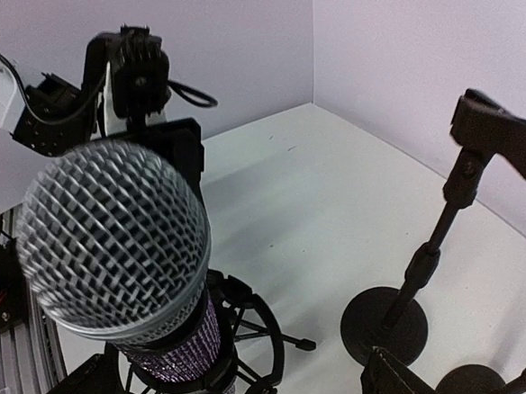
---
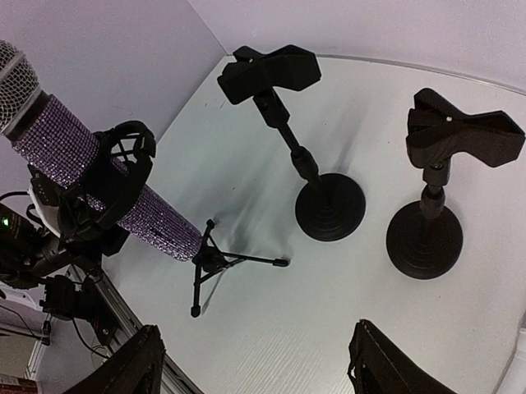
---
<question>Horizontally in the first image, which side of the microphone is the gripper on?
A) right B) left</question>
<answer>A</answer>
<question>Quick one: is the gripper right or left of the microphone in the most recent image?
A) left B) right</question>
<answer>B</answer>
